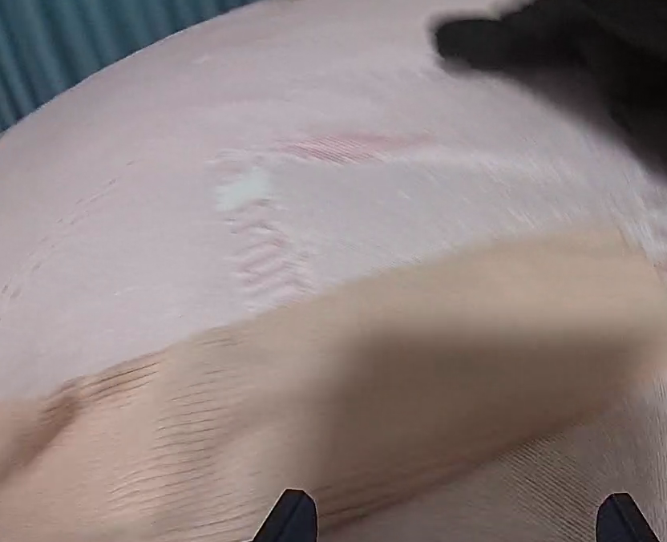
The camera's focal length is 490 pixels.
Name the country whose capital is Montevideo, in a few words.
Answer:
Uruguay
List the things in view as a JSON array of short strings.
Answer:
["beige ribbed fabric", "pale pink fabric surface", "dark blurry object", "teal pleated material", "two dark gripper tips"]
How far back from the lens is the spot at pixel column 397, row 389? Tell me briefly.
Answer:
Depth: 155 millimeters.
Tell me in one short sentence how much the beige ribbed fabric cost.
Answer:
I can't tell its price from the photo.
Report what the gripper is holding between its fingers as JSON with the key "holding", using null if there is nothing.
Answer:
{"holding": null}
